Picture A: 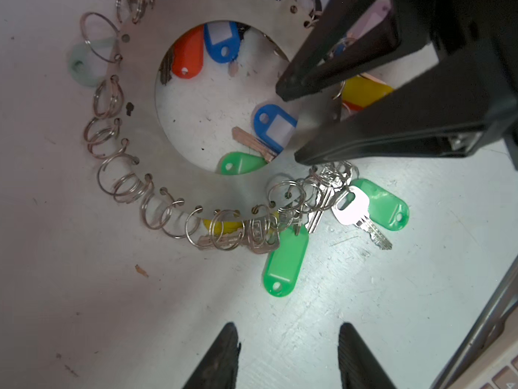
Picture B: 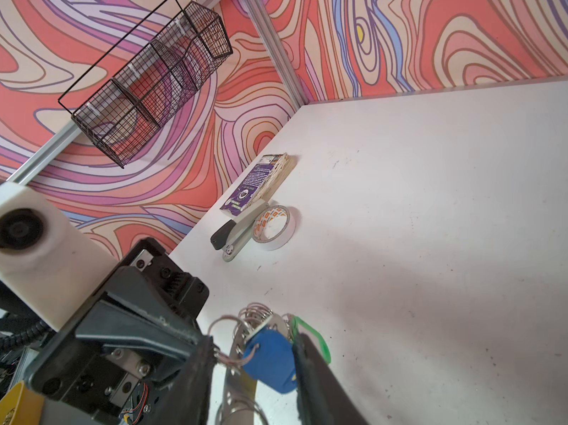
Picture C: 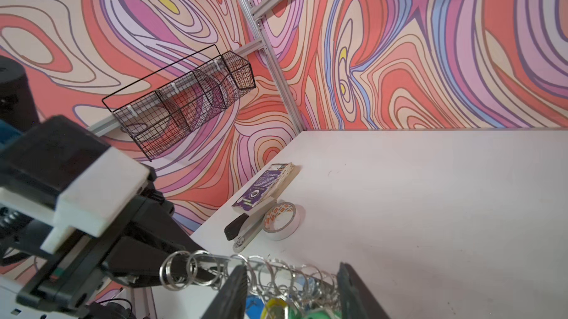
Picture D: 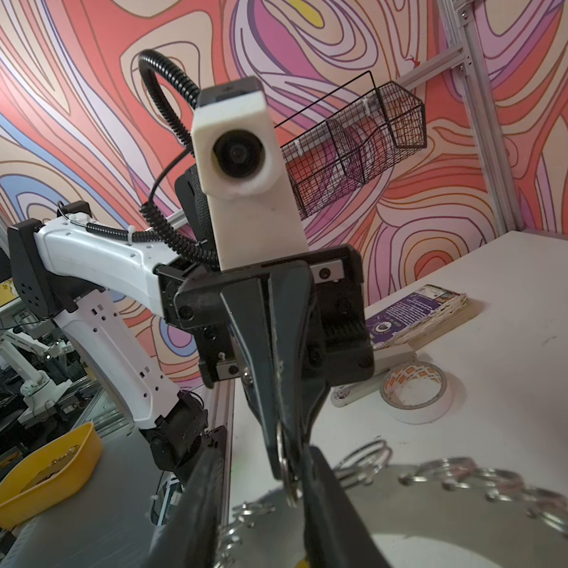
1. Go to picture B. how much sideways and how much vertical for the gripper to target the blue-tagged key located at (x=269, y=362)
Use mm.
Right by 10mm / down by 20mm.
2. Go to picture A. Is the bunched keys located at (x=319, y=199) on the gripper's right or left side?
Right.
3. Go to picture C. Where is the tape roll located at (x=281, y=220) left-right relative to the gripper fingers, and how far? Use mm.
Left by 17mm.
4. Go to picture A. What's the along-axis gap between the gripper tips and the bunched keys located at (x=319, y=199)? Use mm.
Approx. 91mm.
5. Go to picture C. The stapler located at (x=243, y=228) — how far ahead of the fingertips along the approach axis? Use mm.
Approx. 315mm.
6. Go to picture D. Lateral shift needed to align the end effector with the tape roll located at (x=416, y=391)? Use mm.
Right by 232mm.
